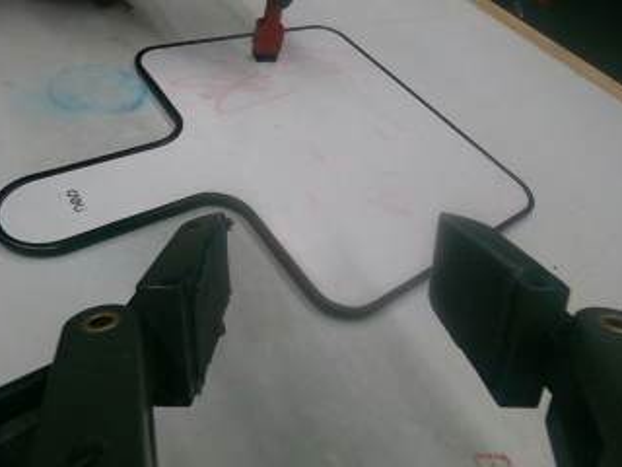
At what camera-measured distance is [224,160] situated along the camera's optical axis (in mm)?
206

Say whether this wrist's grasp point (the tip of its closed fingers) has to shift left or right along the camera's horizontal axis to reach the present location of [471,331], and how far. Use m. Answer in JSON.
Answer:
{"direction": "right", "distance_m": 0.029}

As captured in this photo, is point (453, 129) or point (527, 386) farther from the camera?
point (453, 129)

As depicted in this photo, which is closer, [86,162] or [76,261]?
[76,261]

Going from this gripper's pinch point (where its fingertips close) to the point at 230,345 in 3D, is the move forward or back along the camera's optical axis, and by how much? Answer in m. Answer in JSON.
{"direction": "forward", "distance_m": 0.040}

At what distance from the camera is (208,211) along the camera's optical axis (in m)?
0.19

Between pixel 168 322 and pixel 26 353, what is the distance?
0.10 metres

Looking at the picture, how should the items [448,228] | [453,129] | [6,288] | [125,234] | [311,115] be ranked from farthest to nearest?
[453,129] > [311,115] > [125,234] > [6,288] > [448,228]

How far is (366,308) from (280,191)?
6.9 cm

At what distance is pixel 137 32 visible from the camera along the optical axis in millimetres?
264

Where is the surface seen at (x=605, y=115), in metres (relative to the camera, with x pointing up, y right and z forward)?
(0.095, 0.238, 0.348)

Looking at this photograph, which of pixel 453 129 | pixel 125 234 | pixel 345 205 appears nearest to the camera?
pixel 125 234

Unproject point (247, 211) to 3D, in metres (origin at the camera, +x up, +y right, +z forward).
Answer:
(0.010, -0.028, 0.189)

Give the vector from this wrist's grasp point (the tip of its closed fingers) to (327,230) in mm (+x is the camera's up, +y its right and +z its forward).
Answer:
(8, 2, 81)

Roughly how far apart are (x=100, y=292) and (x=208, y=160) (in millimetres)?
81

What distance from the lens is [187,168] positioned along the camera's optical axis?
0.644 ft

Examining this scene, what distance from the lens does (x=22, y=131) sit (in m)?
0.19

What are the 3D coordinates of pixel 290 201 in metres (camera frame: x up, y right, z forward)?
(0.015, -0.010, 0.199)

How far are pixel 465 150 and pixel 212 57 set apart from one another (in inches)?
6.56

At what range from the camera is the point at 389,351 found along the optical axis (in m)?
0.17

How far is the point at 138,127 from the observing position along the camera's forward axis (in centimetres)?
21.1

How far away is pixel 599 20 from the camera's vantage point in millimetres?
1497

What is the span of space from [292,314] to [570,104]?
0.31 meters

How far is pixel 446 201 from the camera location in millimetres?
227

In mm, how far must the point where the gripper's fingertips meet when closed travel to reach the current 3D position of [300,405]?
63

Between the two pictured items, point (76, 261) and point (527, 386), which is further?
point (76, 261)

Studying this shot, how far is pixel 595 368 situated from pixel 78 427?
0.07 m
